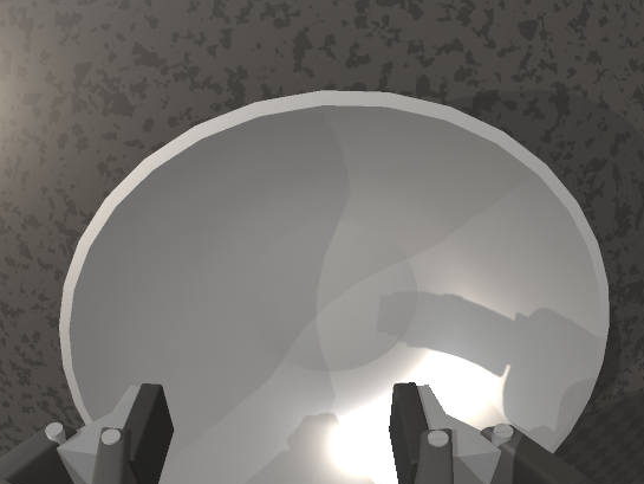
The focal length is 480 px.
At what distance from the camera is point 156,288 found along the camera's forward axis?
0.473ft

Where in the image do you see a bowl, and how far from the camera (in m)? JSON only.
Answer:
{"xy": [332, 299], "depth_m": 0.168}

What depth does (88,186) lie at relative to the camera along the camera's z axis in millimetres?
154

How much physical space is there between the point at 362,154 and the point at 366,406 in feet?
0.331

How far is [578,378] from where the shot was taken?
0.413ft

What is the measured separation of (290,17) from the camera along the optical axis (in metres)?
0.137

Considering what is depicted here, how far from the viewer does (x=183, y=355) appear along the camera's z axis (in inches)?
6.27

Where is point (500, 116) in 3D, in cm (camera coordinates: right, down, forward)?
(6.0, -4.2, 15.0)

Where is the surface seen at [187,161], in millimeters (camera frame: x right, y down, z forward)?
(-32, -19, 108)

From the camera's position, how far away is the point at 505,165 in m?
0.107

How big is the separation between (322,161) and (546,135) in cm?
8.2

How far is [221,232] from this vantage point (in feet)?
0.495

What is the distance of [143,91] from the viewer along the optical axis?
5.64 inches
